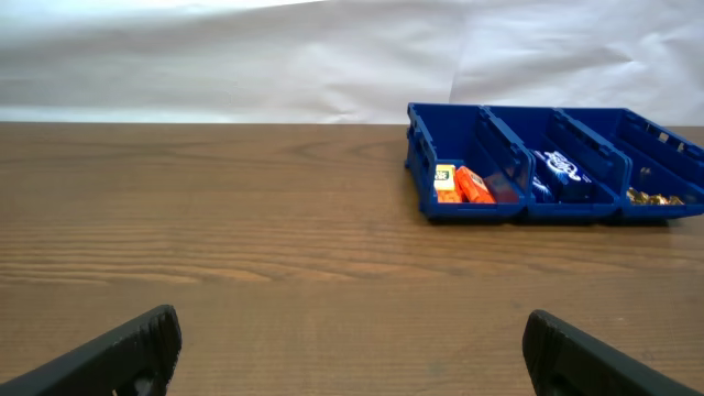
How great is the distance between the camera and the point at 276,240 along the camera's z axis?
36.3cm

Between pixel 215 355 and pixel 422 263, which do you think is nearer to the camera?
pixel 215 355

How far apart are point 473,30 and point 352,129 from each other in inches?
9.24

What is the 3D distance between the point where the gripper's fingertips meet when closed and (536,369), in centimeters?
4.8

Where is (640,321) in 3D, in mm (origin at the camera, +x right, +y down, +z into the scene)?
(244, 101, 291)

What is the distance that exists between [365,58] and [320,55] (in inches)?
2.76

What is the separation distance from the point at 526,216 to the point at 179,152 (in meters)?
0.461

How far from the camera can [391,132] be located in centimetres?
59.0

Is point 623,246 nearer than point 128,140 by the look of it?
Yes

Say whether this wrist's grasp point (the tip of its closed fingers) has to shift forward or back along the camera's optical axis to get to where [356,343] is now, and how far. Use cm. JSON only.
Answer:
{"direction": "forward", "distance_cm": 17.2}

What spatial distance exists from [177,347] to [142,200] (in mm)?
366

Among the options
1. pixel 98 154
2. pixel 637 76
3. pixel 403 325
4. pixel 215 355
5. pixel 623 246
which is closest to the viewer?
pixel 215 355

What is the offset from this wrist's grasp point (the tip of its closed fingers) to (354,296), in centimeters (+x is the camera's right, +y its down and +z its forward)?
(0.9, 4.8, 20.9)

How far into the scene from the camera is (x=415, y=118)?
42.1cm

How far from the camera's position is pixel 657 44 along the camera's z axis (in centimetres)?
56.0

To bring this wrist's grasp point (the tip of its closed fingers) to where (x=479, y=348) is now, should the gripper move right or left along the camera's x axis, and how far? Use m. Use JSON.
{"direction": "right", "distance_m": 0.101}

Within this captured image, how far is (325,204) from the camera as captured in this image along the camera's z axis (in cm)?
41.8

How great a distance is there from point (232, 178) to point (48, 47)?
14.79 inches

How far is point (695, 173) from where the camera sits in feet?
1.224

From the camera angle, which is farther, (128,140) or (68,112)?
(68,112)

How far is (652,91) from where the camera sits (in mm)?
606

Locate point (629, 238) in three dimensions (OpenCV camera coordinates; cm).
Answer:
(30.7, 4.2, 37.9)

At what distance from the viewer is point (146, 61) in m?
0.550

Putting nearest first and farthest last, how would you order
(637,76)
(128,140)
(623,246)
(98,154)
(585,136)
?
(623,246)
(585,136)
(98,154)
(128,140)
(637,76)

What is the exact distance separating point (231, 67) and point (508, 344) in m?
0.524

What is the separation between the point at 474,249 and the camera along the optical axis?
1.181 feet

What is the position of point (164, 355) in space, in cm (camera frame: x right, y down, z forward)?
(-4.7, 4.1, 9.3)
